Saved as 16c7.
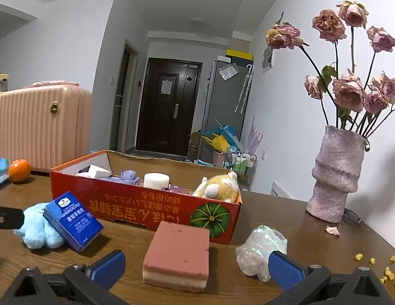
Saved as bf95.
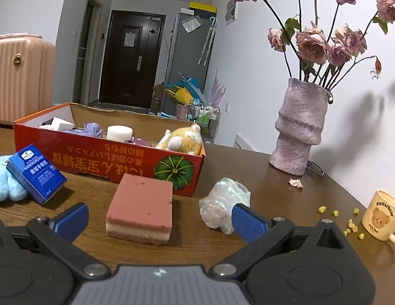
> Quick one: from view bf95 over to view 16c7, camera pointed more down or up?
Up.
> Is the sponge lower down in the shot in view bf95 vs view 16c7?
No.
